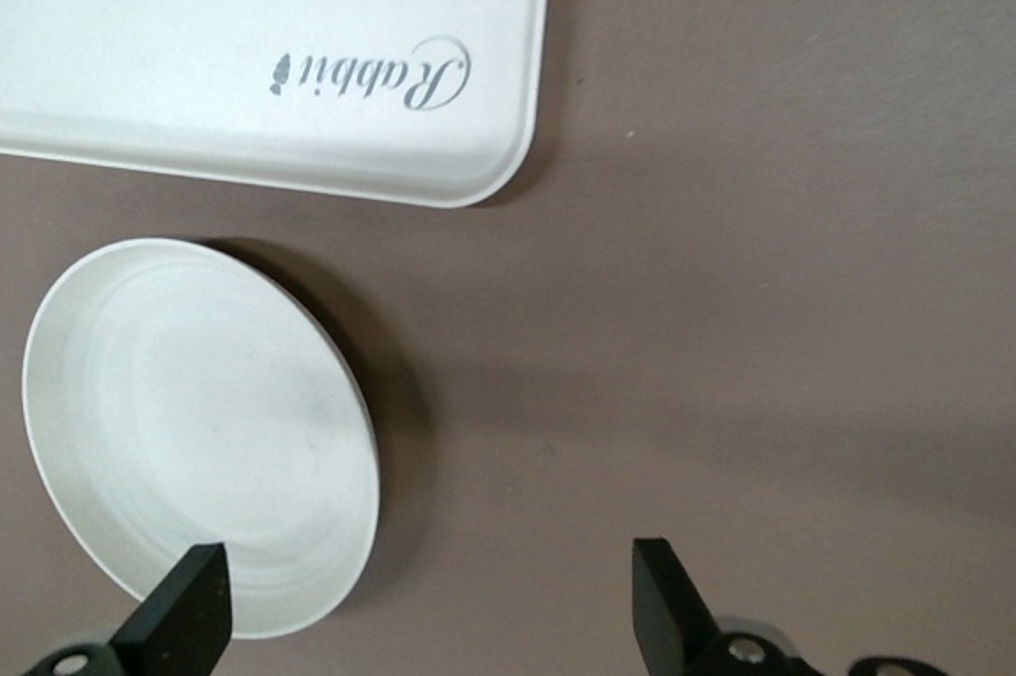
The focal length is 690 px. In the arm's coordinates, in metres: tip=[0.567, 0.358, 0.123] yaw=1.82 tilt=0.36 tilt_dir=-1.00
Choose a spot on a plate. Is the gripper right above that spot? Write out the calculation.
Plate: at (195, 411)
Where the gripper would land: (549, 387)
Offset right in the picture ≈ -0.176 m
Offset up in the picture ≈ -0.031 m
Picture right, in the arm's axes = (cos(yaw), sin(yaw)) = (cos(1.82), sin(1.82)) = (-0.247, 0.969)
Picture up, in the arm's axes = (-sin(yaw), cos(yaw)) = (-0.969, -0.247)
Move = offset right × picture right + offset up × picture up = -0.176 × (-0.247, 0.969) + (-0.031) × (-0.969, -0.247) = (0.074, -0.163) m
Goal = tip + move = (0.567, 0.358) + (0.074, -0.163) = (0.641, 0.195) m
Length of the move = √(0.074² + (-0.163)²) = 0.179 m
Lined up (within 0.02 m)? 0.179 ≥ 0.02, so no
